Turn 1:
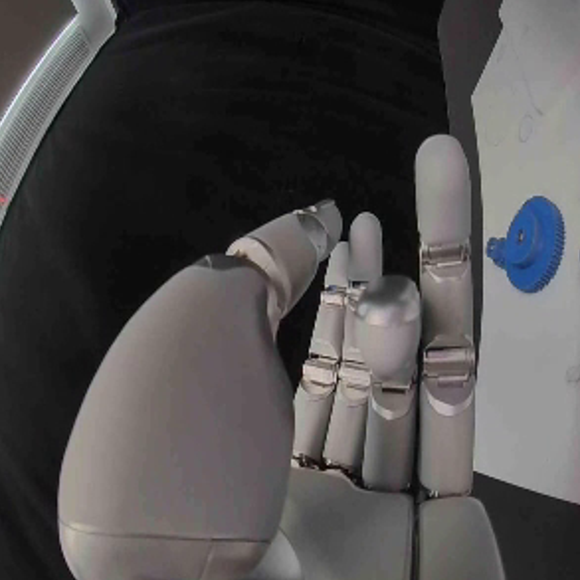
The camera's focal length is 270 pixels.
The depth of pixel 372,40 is 74.5 cm.
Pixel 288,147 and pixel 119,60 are 85.6 cm apart.
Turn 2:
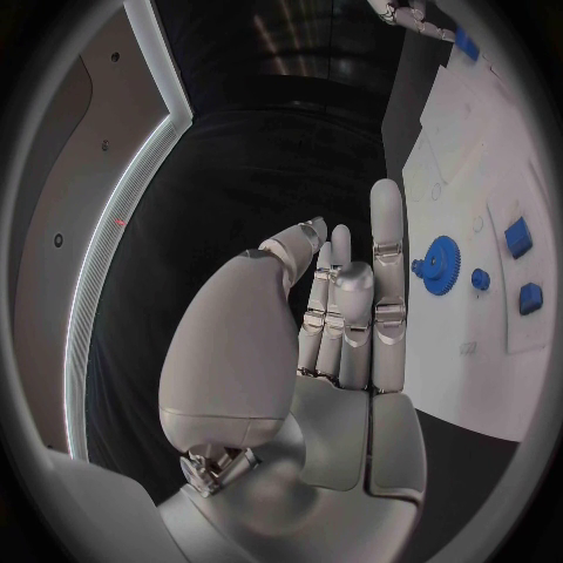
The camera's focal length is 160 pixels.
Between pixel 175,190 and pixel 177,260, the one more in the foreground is pixel 177,260.
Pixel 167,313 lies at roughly 54.8 cm from the camera.
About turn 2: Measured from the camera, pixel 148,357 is 51.6 cm away.
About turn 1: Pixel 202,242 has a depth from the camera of 55.6 cm.
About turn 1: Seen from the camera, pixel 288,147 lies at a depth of 61.0 cm.
